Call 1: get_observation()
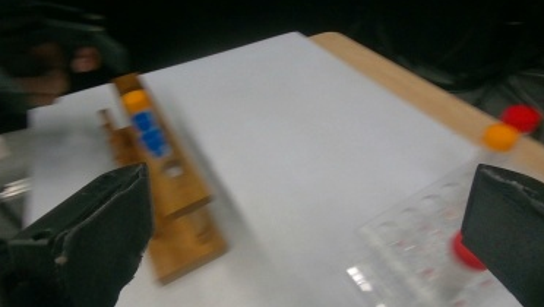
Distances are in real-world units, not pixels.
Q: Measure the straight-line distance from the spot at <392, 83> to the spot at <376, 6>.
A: 1.12 m
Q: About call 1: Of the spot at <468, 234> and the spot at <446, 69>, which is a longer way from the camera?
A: the spot at <446, 69>
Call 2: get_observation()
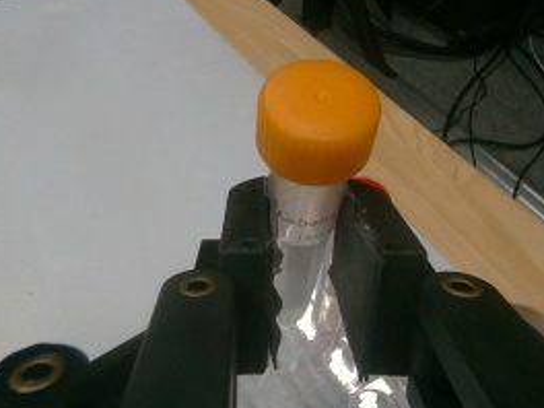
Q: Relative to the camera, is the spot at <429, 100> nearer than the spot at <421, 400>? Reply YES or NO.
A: NO
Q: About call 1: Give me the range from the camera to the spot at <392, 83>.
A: 0.54 m
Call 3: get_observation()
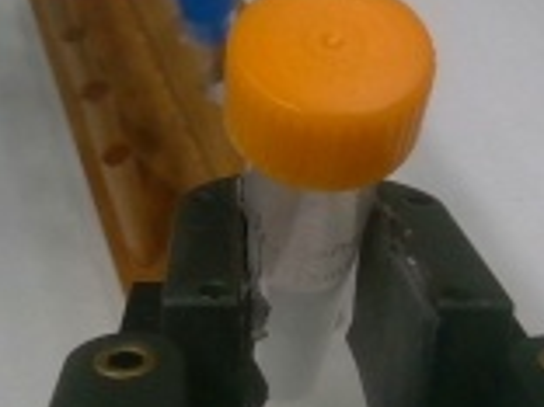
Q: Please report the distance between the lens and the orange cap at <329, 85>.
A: 0.06 m
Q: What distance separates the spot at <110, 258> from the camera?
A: 0.29 m
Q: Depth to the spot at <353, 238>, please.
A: 0.09 m
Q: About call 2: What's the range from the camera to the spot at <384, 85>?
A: 1.40 m
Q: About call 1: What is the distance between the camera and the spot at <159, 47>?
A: 1.14 m
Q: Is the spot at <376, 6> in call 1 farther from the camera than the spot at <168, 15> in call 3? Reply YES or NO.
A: YES
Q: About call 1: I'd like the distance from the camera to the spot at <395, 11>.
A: 1.43 m
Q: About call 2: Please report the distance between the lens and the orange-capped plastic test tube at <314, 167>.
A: 0.07 m
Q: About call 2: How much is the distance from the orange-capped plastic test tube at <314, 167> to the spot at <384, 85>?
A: 1.42 m
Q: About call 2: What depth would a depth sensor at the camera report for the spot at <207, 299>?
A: 0.07 m
